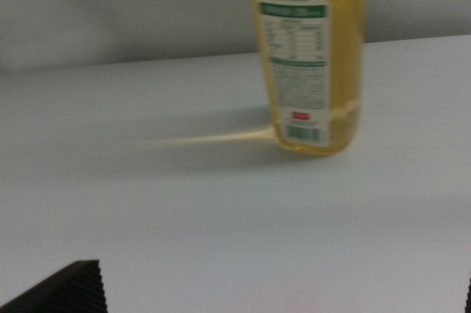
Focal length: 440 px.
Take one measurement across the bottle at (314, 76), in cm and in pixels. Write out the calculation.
Actual size ~ 6.5 cm
Edge pixels: (266, 76), (360, 76)
Size in pixels = 360 - 266 = 94 px
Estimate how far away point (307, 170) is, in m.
0.317
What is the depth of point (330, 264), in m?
0.263
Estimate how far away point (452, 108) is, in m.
0.339
